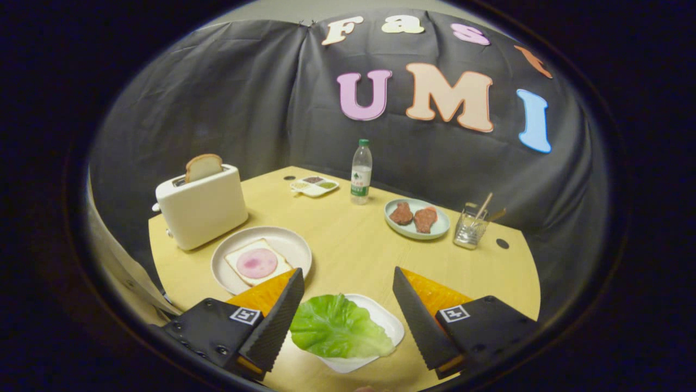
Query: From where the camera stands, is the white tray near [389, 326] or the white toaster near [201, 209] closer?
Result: the white tray
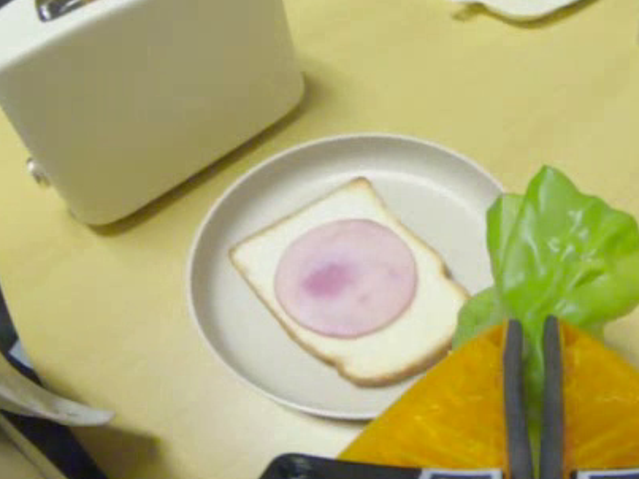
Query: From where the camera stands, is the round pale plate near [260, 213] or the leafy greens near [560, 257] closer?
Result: the leafy greens
